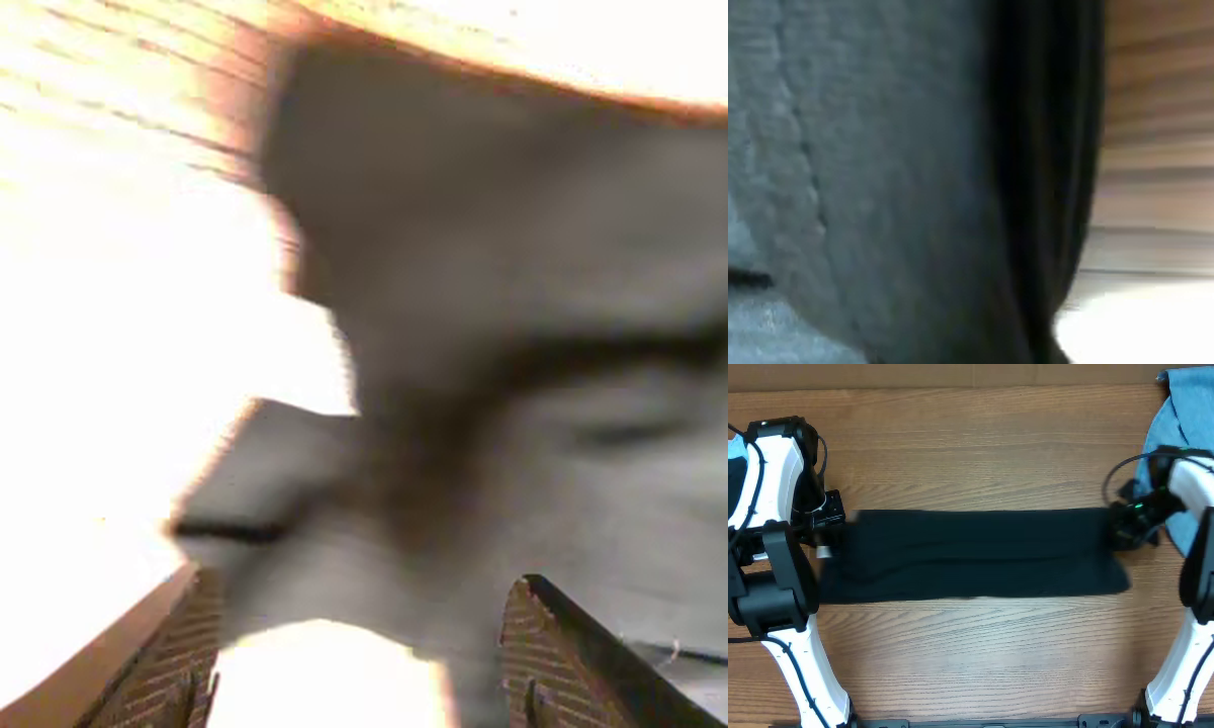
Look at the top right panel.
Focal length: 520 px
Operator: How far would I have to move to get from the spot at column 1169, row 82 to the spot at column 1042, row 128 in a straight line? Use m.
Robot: Taking depth into account, the spot at column 1169, row 82 and the spot at column 1042, row 128 are 0.019 meters apart.
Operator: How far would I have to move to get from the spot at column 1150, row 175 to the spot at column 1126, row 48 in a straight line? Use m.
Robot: Taking depth into account, the spot at column 1150, row 175 and the spot at column 1126, row 48 are 0.017 meters apart.
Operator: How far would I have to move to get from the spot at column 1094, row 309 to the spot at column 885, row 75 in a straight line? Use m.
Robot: Taking depth into account, the spot at column 1094, row 309 and the spot at column 885, row 75 are 0.050 meters apart.
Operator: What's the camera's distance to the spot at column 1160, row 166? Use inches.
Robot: The camera is separated from the spot at column 1160, row 166 by 2.5 inches.
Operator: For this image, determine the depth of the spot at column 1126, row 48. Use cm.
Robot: From the lens, the spot at column 1126, row 48 is about 5.6 centimeters away.
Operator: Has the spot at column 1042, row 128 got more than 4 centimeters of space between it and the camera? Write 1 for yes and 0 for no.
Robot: 1
